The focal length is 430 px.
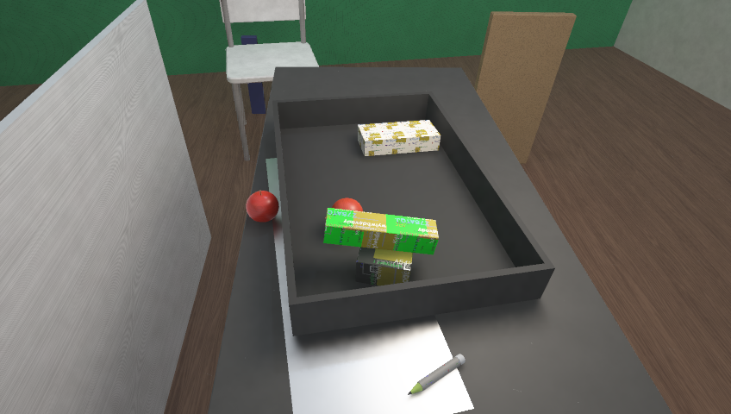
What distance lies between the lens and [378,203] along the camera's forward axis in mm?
859

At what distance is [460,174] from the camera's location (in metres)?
0.936

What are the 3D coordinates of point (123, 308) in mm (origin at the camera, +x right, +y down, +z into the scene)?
(-587, 246, 1040)

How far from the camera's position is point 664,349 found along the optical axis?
1498 mm

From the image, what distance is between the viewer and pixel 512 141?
2235 mm

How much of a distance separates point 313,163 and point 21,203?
52.2 centimetres

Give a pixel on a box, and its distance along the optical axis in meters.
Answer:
(397, 137), 0.968 meters

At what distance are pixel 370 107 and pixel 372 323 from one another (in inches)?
23.70

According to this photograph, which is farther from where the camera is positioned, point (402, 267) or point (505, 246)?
point (505, 246)

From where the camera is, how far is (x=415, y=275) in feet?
2.367

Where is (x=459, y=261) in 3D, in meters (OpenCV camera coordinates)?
(0.164, 0.096, 0.749)

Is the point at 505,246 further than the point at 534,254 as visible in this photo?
Yes

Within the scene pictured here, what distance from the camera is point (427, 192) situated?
0.893m

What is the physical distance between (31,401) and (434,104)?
0.985m

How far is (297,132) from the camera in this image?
3.458 ft

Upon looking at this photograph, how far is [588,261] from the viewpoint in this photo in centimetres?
180.4

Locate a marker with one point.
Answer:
(438, 373)

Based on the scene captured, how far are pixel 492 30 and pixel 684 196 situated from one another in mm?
1322

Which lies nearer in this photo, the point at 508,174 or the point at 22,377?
the point at 22,377
